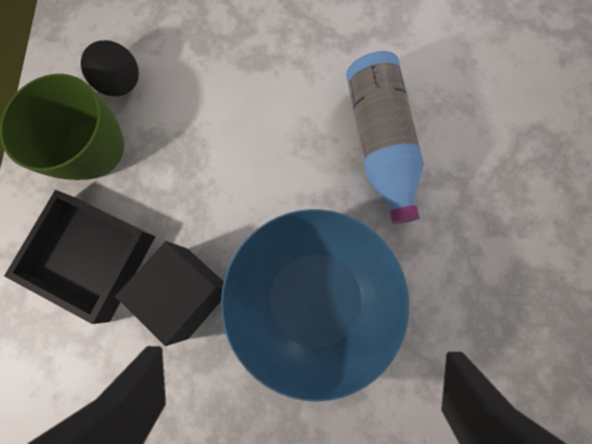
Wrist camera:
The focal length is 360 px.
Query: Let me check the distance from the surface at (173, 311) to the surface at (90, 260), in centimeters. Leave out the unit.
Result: 15.5
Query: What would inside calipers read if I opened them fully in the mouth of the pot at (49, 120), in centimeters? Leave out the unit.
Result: 11.1
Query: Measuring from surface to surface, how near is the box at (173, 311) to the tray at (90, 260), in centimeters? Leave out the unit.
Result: 2.4
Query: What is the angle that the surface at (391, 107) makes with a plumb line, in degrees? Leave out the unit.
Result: 83
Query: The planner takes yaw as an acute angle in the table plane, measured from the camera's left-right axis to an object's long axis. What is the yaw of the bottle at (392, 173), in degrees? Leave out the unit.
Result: 81
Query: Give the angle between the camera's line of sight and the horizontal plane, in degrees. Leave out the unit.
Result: 78
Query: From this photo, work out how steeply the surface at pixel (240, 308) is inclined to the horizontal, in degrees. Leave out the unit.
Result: 64
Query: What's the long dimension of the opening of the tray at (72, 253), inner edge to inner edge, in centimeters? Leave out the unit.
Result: 11.0
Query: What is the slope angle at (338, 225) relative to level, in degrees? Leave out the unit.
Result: 72
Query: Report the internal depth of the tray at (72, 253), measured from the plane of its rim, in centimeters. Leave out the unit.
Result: 2.6
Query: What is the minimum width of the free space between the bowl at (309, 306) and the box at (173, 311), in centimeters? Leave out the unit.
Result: 1.0
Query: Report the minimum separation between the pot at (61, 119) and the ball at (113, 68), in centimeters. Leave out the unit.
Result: 1.2
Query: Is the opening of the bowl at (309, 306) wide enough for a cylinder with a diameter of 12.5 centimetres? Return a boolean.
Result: True
